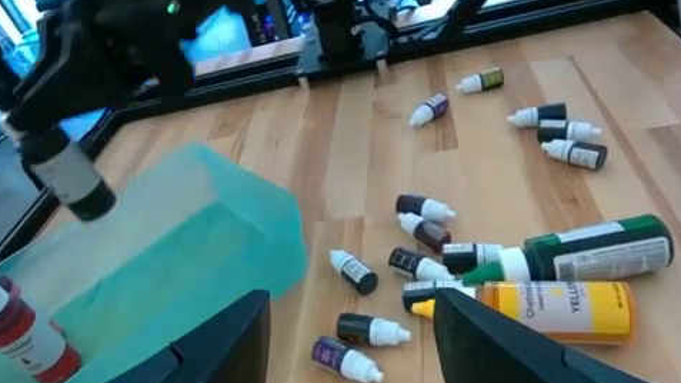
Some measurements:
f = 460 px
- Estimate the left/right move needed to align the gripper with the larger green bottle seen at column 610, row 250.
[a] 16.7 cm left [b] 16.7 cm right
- b
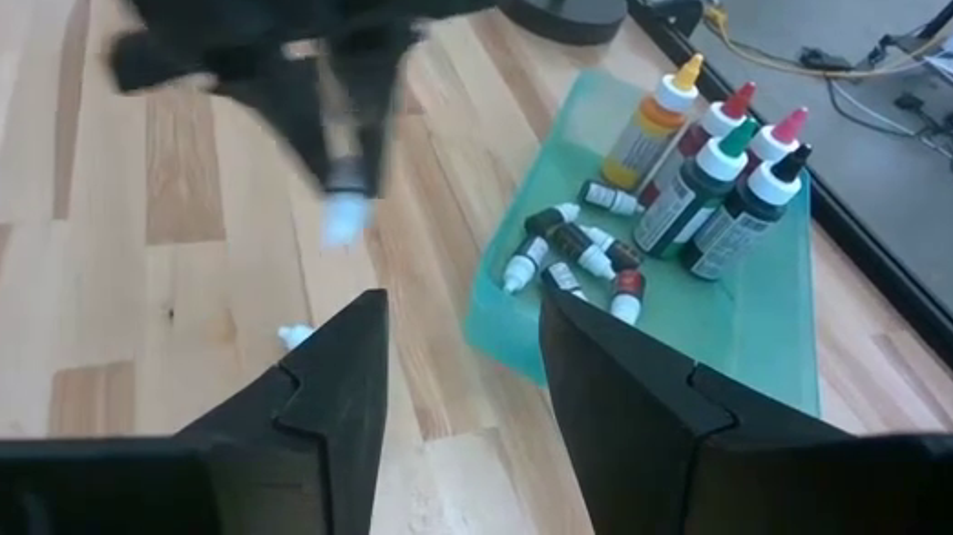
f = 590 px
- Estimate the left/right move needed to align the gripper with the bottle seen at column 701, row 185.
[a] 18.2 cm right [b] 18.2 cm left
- a
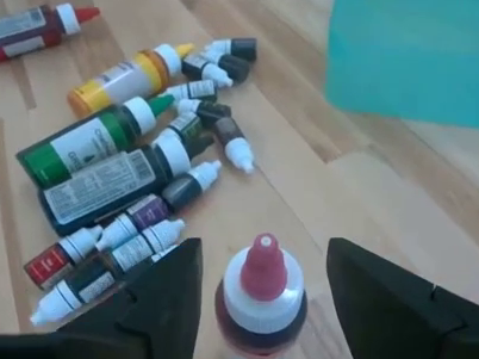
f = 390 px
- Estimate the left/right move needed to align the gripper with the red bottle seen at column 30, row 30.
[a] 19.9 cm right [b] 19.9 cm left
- b
